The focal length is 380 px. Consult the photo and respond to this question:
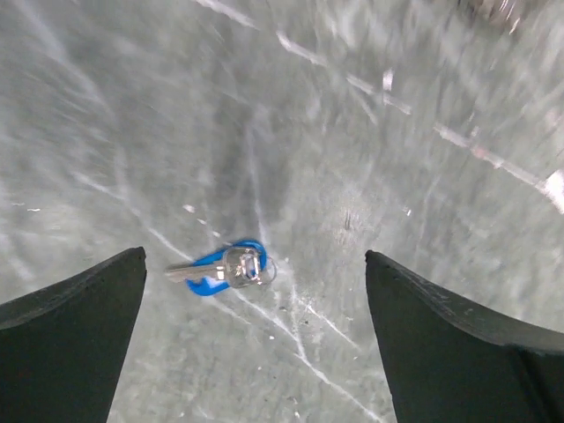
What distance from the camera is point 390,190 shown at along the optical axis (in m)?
0.22

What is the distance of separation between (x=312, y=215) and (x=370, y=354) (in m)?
0.10

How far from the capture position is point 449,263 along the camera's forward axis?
0.788 feet

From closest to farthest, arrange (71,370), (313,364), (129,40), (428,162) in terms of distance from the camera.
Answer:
(71,370) < (129,40) < (428,162) < (313,364)

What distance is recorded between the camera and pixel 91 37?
0.18 meters

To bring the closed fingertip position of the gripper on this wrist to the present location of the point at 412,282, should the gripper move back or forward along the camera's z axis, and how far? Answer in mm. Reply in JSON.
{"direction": "back", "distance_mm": 40}

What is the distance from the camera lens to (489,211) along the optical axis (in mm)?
235

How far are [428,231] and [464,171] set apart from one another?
0.133ft

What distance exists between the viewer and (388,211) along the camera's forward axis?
0.23m

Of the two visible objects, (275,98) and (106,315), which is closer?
(106,315)

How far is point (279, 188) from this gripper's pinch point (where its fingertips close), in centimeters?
7.2

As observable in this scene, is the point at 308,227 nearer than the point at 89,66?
No

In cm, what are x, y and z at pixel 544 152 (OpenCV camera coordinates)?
(15.6, -3.5, 23.0)

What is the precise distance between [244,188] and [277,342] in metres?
0.10

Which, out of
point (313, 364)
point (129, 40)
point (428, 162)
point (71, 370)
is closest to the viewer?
point (71, 370)

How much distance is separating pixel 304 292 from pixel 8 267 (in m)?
0.17

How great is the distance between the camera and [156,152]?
20.0cm

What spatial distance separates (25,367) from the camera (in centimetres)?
7.5

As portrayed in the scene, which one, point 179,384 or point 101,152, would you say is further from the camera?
point 179,384

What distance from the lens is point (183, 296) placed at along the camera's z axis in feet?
0.73

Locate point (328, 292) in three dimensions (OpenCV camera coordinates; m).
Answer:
(0.028, 0.049, 0.233)

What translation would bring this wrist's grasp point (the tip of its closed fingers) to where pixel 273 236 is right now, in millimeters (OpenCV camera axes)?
(6, -4, 71)

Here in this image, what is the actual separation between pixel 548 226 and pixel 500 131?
0.237 feet

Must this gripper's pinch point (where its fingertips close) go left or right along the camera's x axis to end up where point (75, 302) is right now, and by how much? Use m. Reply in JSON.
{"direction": "left", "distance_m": 0.041}

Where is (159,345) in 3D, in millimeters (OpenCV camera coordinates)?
(-74, 81, 227)

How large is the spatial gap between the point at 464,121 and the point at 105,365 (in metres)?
0.21

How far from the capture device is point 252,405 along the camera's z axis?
24.7cm
